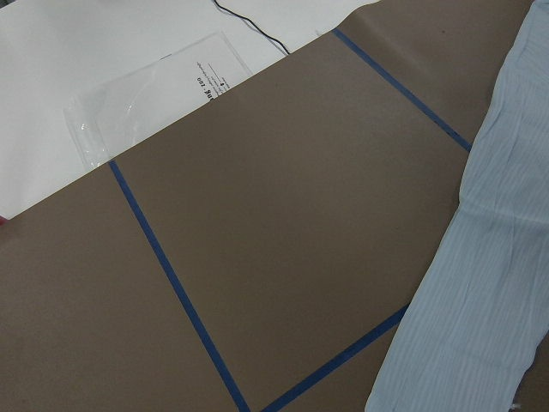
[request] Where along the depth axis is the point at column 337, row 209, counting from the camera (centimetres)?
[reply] 50.2 cm.
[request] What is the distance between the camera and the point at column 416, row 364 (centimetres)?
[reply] 41.2 cm.
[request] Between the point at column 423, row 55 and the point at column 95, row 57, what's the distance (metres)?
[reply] 0.650 m.
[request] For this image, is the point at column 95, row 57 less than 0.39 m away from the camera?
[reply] Nope.
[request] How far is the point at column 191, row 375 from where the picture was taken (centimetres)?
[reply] 44.0 cm.
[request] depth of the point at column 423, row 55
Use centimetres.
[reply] 58.9 cm.
